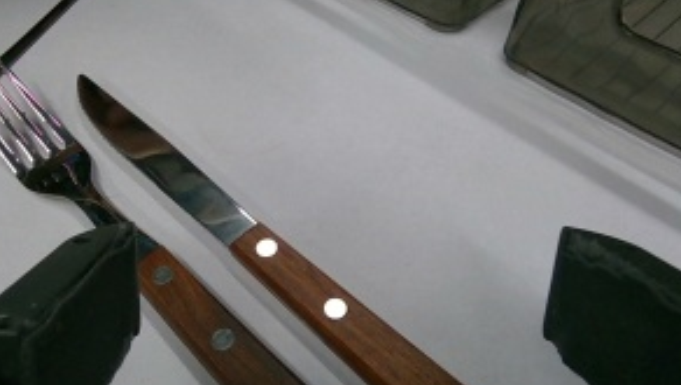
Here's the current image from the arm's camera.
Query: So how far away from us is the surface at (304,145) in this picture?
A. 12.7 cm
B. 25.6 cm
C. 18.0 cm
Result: C.
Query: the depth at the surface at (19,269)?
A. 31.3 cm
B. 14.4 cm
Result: B.
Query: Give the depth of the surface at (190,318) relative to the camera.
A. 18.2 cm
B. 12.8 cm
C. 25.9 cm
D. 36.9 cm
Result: B.
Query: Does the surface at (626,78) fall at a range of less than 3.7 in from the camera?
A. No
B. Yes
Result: A.
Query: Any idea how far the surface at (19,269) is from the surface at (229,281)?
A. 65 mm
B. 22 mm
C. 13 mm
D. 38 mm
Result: A.
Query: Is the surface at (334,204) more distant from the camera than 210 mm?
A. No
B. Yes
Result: A.
